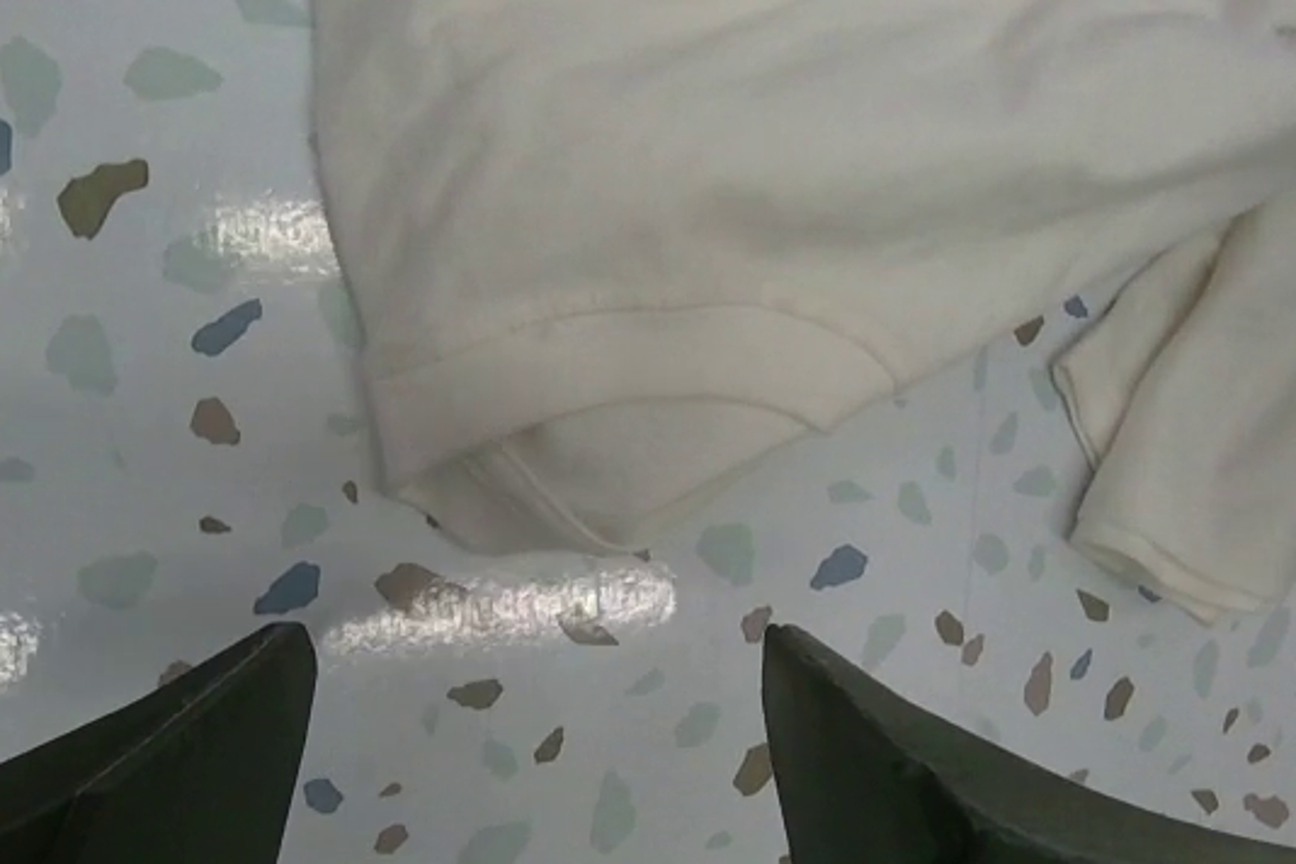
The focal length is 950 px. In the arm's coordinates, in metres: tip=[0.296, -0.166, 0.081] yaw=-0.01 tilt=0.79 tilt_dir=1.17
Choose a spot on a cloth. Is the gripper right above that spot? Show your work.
Cloth: pixel (685, 175)
Going straight down, the gripper lands at: (425, 554)
Error right in the image ≈ 0.045 m
Error up in the image ≈ 0.081 m
Image right, in the arm's axes = (cos(yaw), sin(yaw)) = (cos(-0.01), sin(-0.01)) = (1.000, -0.010)
Image up, in the arm's axes = (-sin(yaw), cos(yaw)) = (0.010, 1.000)
Move = error right × image right + error up × image up = 0.045 × (1.000, -0.010) + 0.081 × (0.010, 1.000) = (0.046, 0.081) m
New position = tip + move = (0.296, -0.166) + (0.046, 0.081) = (0.342, -0.085) m
Length of the move = √(0.046² + 0.081²) = 0.093 m
Lined up (within 0.02 m)? 0.093 ≥ 0.02, so no
